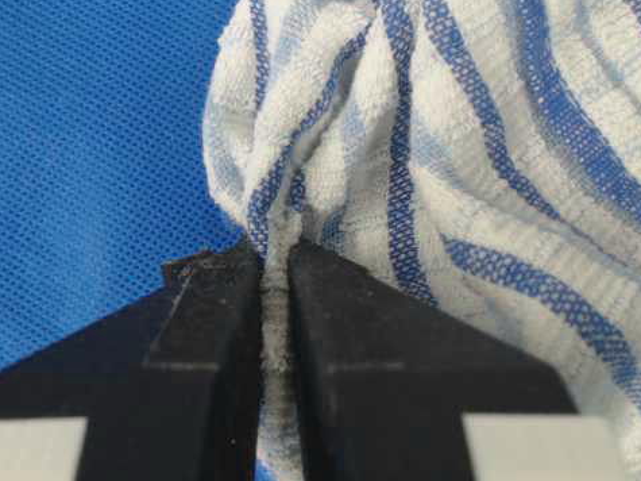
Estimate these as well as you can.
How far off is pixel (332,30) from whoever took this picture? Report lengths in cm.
Roughly 16.0 centimetres
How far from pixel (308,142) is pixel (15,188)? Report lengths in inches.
Roughly 2.3 inches
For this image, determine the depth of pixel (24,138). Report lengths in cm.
Roughly 16.9 centimetres
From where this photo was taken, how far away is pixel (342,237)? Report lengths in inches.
Roughly 6.6 inches
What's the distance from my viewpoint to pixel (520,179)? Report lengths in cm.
Roughly 16.6 centimetres
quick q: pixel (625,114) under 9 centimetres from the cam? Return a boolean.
False
